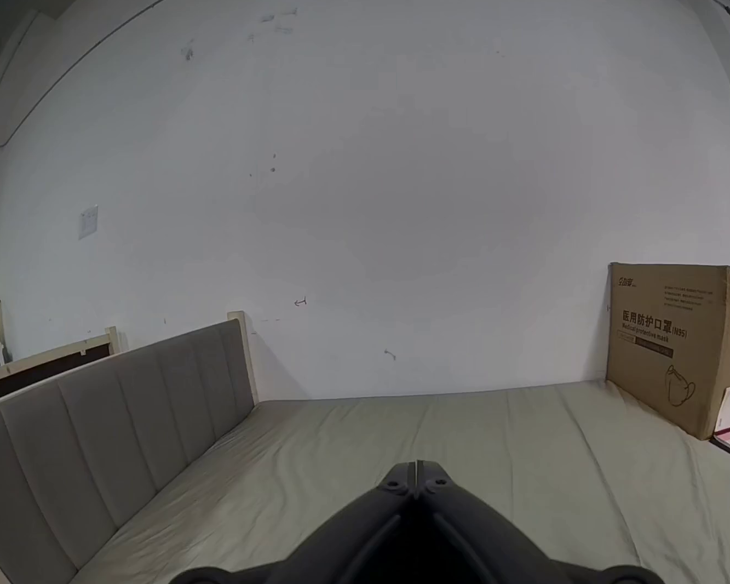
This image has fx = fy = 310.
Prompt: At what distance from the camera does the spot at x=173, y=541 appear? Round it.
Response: The depth is 41 cm.

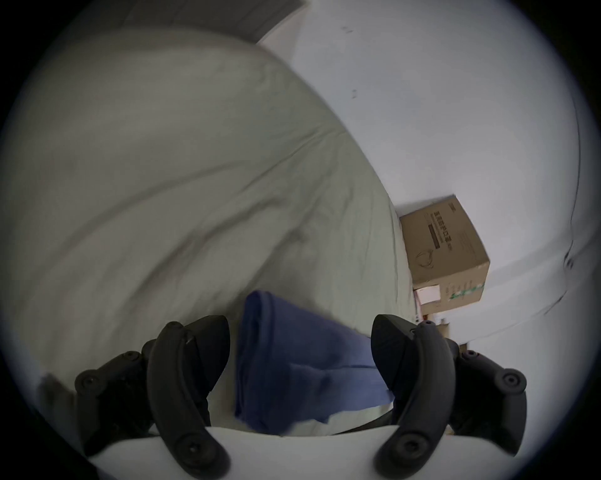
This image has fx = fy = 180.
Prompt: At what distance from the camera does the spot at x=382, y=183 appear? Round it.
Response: The depth is 102 cm.

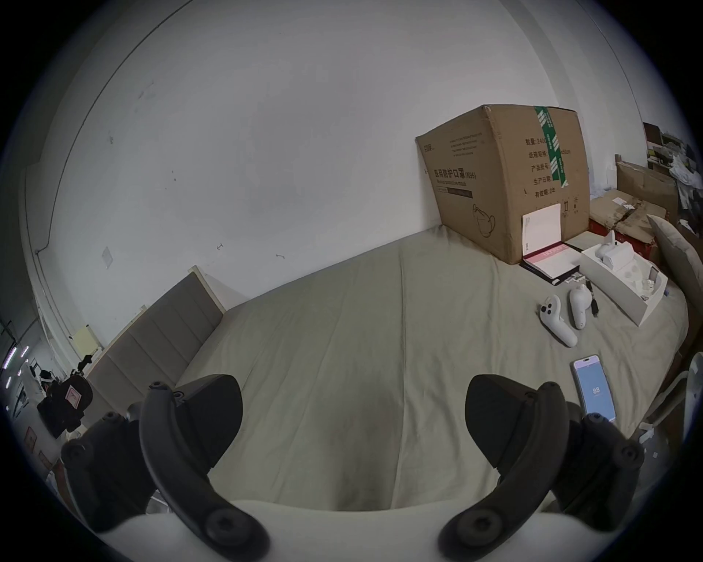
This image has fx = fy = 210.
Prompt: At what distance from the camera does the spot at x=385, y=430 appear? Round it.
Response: The depth is 31 cm.

